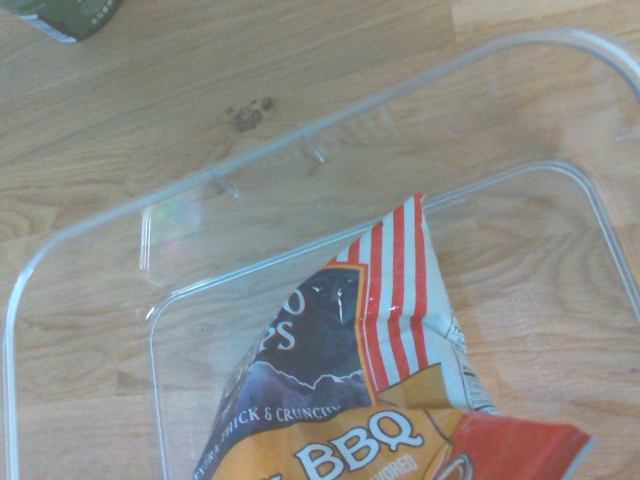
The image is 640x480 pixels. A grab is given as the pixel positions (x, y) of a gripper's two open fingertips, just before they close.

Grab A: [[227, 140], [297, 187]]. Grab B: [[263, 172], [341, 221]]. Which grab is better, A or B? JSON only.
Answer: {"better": "A", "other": "finger_hits_object"}

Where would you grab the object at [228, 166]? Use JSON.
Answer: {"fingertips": [[246, 134], [260, 190]]}

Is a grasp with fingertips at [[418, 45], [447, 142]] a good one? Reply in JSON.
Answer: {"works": true}

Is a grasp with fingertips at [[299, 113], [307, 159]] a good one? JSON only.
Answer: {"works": false, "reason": "off_balance"}

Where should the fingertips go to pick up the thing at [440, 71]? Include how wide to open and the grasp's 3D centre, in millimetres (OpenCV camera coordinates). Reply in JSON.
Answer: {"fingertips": [[414, 65], [427, 128]], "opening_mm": 34, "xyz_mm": [47, -66, 287]}

